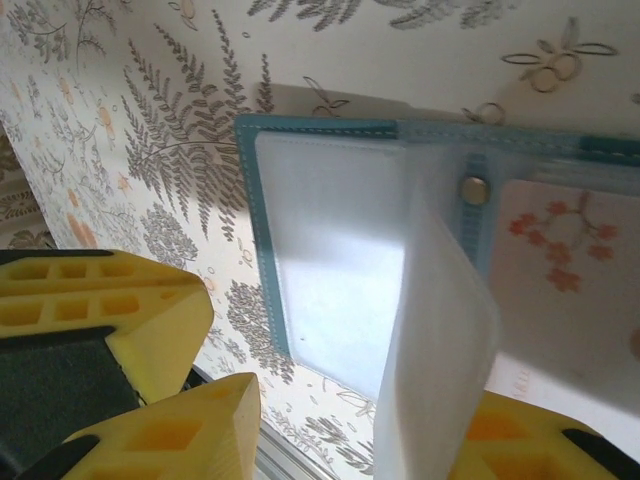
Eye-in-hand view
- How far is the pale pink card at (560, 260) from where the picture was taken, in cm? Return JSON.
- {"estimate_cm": 8.7}
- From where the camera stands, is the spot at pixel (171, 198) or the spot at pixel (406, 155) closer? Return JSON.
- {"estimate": "spot at pixel (406, 155)"}
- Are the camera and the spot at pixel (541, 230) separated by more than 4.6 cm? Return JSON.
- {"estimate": true}
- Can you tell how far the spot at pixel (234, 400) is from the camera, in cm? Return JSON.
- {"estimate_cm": 7.5}
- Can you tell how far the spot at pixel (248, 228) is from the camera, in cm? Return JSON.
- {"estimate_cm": 17.8}
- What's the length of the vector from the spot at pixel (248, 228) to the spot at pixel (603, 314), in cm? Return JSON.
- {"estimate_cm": 13.5}
